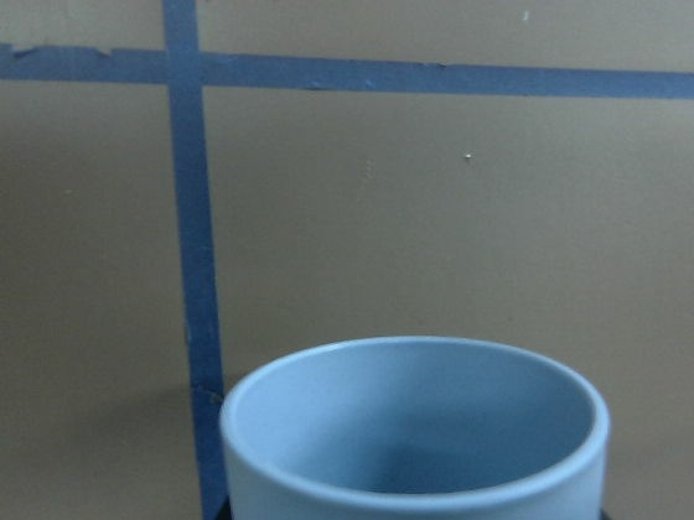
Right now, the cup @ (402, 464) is 1.1 cm from the gripper tips.
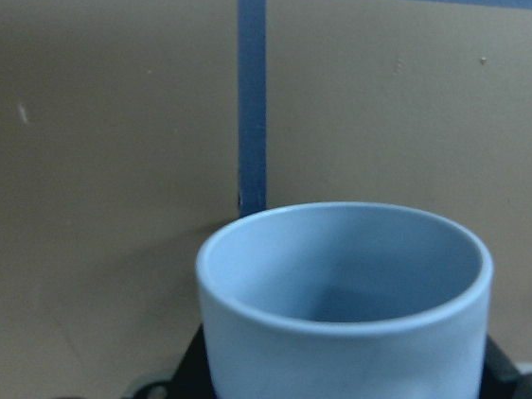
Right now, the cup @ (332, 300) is 1.3 cm from the gripper tips.
